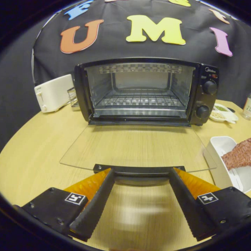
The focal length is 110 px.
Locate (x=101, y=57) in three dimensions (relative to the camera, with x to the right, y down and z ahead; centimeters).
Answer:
(-16.5, -45.5, 53.4)

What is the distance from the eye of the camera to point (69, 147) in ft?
0.833

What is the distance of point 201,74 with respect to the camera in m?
0.179

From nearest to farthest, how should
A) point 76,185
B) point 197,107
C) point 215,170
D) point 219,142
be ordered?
point 76,185 → point 215,170 → point 219,142 → point 197,107

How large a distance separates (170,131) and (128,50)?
570mm

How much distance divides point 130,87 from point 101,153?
0.335 m

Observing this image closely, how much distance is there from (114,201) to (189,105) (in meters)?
0.285

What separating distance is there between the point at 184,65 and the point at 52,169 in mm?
387

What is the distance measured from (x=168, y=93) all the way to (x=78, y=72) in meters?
0.343

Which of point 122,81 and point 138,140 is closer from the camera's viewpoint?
point 138,140

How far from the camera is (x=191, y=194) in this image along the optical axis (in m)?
0.066

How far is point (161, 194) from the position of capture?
0.451 ft

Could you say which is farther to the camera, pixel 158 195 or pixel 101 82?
pixel 101 82

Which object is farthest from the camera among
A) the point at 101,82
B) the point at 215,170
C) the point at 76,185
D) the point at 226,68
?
the point at 226,68

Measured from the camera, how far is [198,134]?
25.4cm

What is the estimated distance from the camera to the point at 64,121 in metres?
0.377

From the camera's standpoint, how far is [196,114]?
24.1 cm

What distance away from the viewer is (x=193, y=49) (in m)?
0.419

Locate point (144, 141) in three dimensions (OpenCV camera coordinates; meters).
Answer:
(0.043, 0.043, 0.252)

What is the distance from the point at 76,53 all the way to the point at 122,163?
754mm

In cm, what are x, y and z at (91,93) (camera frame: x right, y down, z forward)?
(-8.9, -9.3, 27.0)

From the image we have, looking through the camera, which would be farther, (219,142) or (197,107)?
(197,107)

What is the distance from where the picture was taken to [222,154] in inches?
6.49
